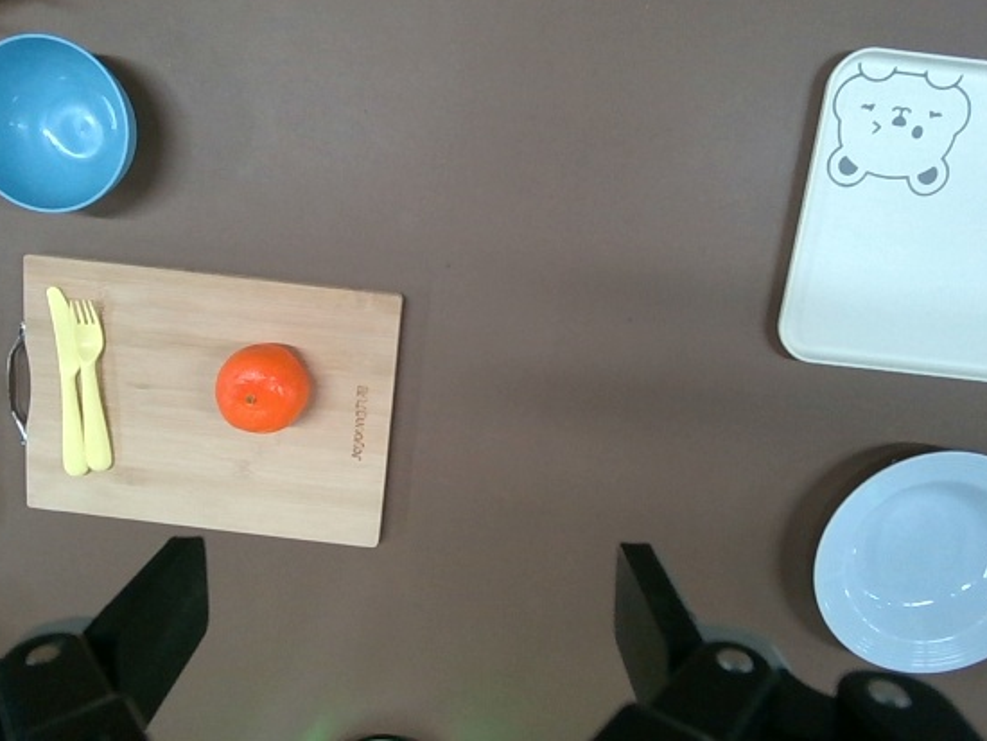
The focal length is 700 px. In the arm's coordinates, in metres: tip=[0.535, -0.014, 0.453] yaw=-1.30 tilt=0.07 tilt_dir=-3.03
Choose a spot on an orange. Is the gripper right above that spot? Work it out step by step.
Orange: at (264, 386)
Spot straight below the gripper: (449, 309)
Gap right in the image ≈ -0.150 m
Gap up in the image ≈ -0.050 m
Image right, in the arm's axes = (cos(yaw), sin(yaw)) = (cos(-1.30), sin(-1.30)) = (0.267, -0.964)
Image up, in the arm's axes = (-sin(yaw), cos(yaw)) = (0.964, 0.267)
Move = gap right × image right + gap up × image up = -0.150 × (0.267, -0.964) + (-0.050) × (0.964, 0.267) = (-0.088, 0.131) m
New position = tip + move = (0.535, -0.014) + (-0.088, 0.131) = (0.447, 0.117) m
Distance to move = √((-0.088)² + 0.131²) = 0.158 m
Lined up (within 0.02 m)? 0.158 ≥ 0.02, so no
